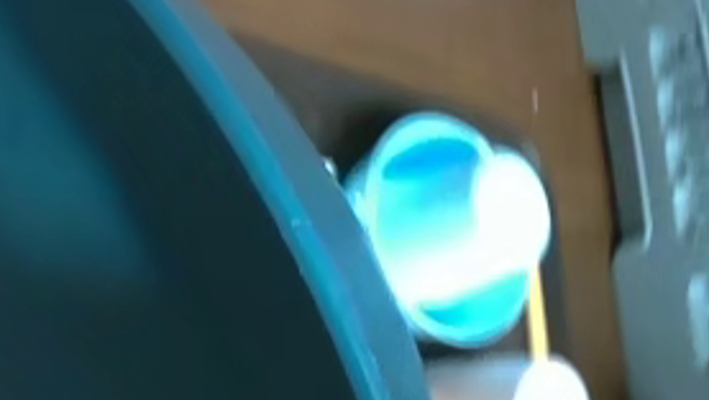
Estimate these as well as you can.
- Between the spot at pixel (398,285) and the spot at pixel (14,106), how far is it? Give it in inches. Number only.
= 12.7
- which one is more distant the spot at pixel (410,296) or the spot at pixel (14,106)
= spot at pixel (410,296)
- How far apart are the spot at pixel (410,296) and the spot at pixel (431,155) in real space, point to point? Give it in inches. Number only.
= 3.1
